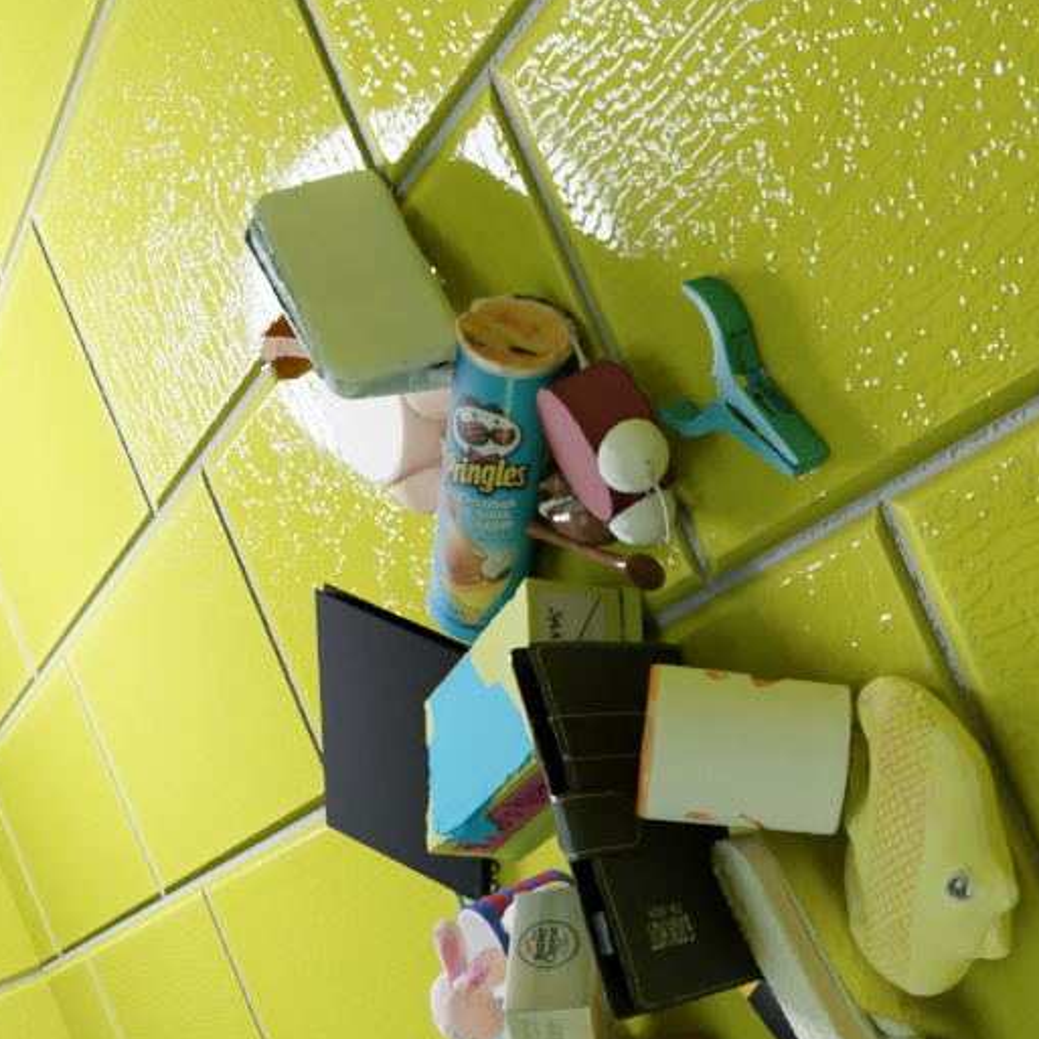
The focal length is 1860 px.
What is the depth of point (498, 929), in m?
1.291
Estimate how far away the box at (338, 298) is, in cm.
119.0
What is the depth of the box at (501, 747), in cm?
120.1
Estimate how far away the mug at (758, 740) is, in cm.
98.4
